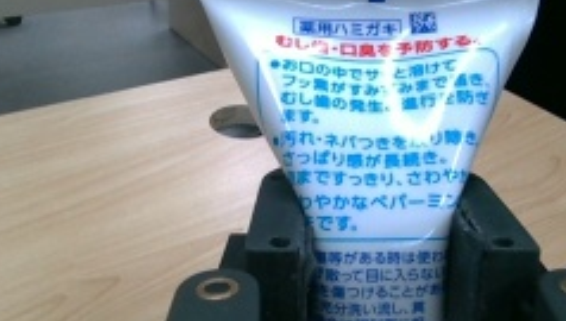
Is the white toothpaste tube at (379, 96) less than 40 millimeters out from the lens?
Nope.

I need the depth offset of point (181, 193) relative to point (424, 243), please. Use mm. Just the number.
235

Point (153, 210) is how far from the camera in mm? Just the number.
306

Give the 3D distance separating point (108, 82) and the white toothpaste tube at (379, 96). Use mm. Just the number.
1613

Find the real distance, not the image one, between point (112, 229) and point (181, 193). Use mm. Just the number.
47

Depth of point (112, 229) from the viewer in mm? Just the number.
290

which is nearer, point (369, 269) or point (108, 82)
point (369, 269)

I want to know how far point (388, 115) is from the camera. Use mm. Just the number.
87

